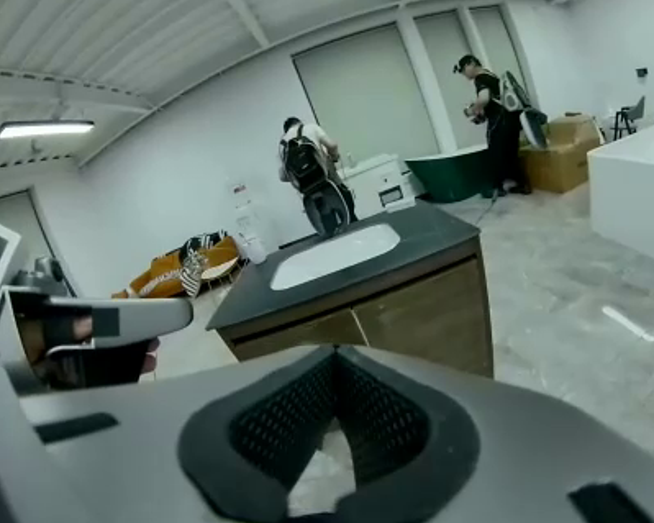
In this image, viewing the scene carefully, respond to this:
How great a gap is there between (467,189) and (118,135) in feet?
16.492

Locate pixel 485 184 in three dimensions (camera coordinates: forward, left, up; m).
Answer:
(2.599, -1.972, 0.912)

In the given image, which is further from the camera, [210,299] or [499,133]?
[210,299]

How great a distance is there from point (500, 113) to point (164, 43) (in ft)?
11.738

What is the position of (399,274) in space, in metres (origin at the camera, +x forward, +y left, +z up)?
(0.618, -0.184, -0.036)

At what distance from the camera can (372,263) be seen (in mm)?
663

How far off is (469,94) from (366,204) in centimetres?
234.5

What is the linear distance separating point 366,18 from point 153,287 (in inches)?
195.16

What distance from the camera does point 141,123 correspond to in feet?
9.489

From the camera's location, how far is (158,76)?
2.252 meters

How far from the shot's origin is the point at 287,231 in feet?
11.648

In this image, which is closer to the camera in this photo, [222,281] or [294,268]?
[294,268]

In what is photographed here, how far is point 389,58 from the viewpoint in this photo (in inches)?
104.32

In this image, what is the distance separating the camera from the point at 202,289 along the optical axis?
11.268ft

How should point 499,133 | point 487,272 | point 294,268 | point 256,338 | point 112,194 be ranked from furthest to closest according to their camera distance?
1. point 112,194
2. point 499,133
3. point 487,272
4. point 294,268
5. point 256,338

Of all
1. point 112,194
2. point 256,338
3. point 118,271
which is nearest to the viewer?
point 256,338

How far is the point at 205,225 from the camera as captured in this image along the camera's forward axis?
3.515m

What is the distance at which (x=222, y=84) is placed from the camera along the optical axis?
8.971 ft

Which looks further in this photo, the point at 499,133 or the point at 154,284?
the point at 154,284

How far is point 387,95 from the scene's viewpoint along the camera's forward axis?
9.425 feet

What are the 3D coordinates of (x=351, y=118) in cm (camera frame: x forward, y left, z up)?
(302.7, -32.8, 195.9)

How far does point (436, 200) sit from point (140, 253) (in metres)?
4.760

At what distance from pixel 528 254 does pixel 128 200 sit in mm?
5103
